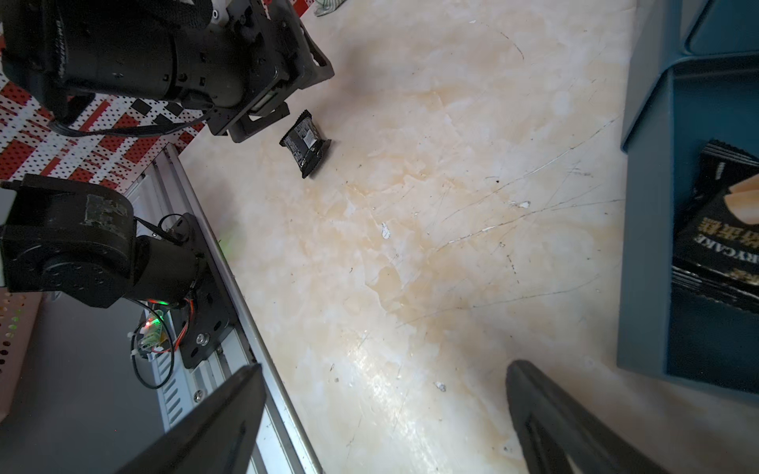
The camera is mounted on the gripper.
gripper translation to the black cookie packet at (304, 142): Left by 9.3 centimetres, up by 3.8 centimetres, forward by 26.2 centimetres.
